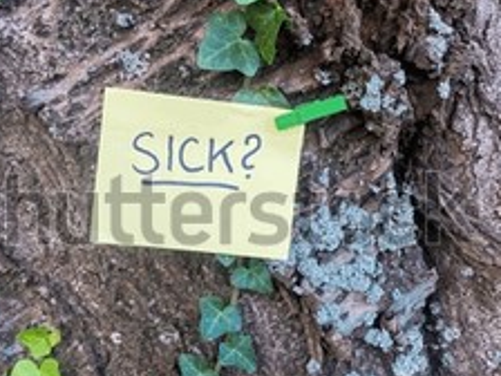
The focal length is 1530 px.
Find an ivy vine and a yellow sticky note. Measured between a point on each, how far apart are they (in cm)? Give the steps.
Ivy vine: at (242, 50), depth ≈ 75.8 cm
Yellow sticky note: at (195, 175), depth ≈ 78.3 cm
Difference in the image plane ≈ 6.6 cm
Depth difference = 78.3 - 75.8 = 2.5 cm
Total distance = sqrt(difference in the image plane^2 + depth difference^2) = sqrt(6.6^2 + 2.5^2) = 7.1 cm
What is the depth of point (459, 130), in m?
0.805
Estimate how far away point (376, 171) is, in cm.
79.5
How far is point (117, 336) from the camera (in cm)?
79.2
